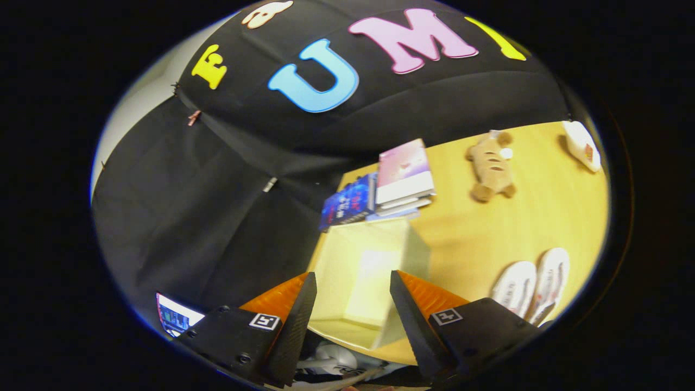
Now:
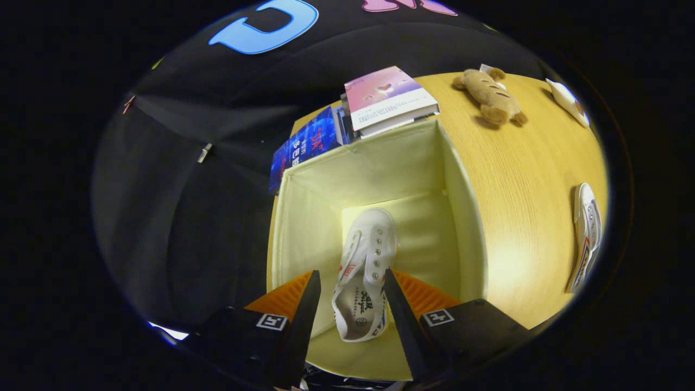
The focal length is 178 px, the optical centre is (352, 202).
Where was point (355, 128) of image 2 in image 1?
[378, 202]
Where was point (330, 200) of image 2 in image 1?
[355, 245]
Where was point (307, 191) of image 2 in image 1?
[341, 238]
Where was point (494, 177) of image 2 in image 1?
[468, 241]
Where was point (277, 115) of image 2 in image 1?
[331, 164]
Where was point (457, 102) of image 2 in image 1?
[463, 174]
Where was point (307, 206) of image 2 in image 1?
[340, 246]
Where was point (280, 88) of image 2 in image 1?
[335, 145]
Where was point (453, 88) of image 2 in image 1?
[464, 158]
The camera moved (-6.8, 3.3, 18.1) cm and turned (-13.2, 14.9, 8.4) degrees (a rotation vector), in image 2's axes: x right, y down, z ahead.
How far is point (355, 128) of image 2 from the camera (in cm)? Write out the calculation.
Same point in image 1: (378, 202)
Lens distortion: too large to triangulate
Depth ≈ 28.4 cm
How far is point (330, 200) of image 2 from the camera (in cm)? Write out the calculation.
Same point in image 1: (355, 245)
Lens distortion: too large to triangulate
Depth ≈ 30.2 cm
